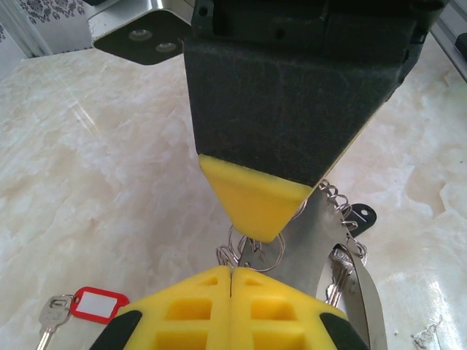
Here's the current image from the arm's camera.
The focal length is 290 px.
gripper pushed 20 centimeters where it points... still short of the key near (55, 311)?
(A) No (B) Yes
A
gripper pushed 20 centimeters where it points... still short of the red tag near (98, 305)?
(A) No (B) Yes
A
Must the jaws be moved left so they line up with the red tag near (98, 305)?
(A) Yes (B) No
A
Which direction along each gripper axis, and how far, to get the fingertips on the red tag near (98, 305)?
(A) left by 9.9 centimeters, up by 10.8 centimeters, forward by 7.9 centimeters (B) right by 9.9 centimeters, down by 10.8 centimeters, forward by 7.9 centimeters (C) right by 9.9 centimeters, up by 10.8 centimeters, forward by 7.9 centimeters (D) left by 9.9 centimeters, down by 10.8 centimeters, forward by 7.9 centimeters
D
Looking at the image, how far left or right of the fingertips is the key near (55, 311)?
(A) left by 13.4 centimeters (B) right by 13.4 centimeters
A
